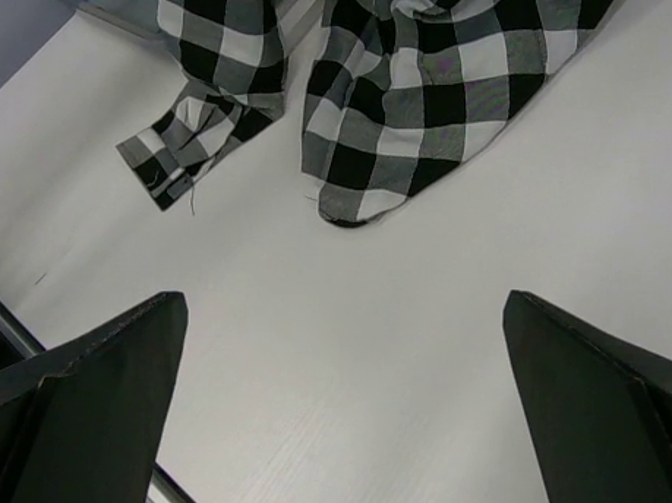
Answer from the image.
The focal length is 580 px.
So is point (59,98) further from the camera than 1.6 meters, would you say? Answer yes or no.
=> no
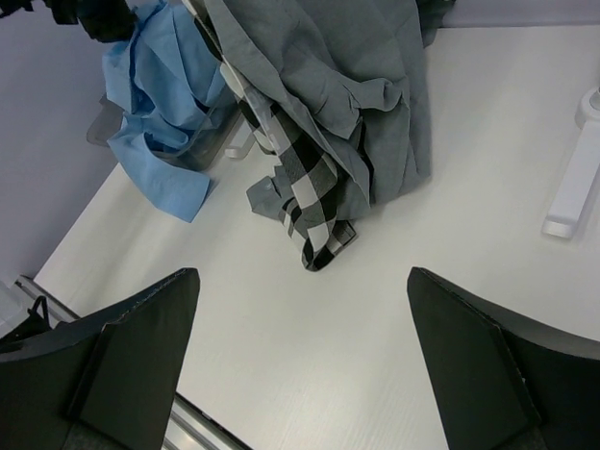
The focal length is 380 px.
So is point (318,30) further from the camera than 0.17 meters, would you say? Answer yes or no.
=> yes
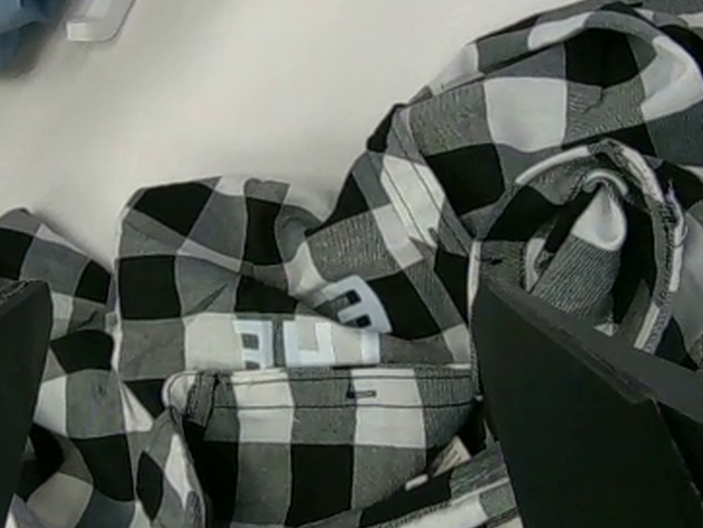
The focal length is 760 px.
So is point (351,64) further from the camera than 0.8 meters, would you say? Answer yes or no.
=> no
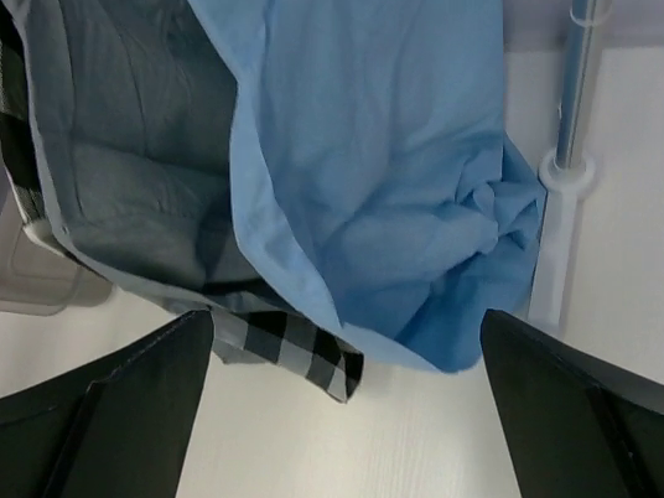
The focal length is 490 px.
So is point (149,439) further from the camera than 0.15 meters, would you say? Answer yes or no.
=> no
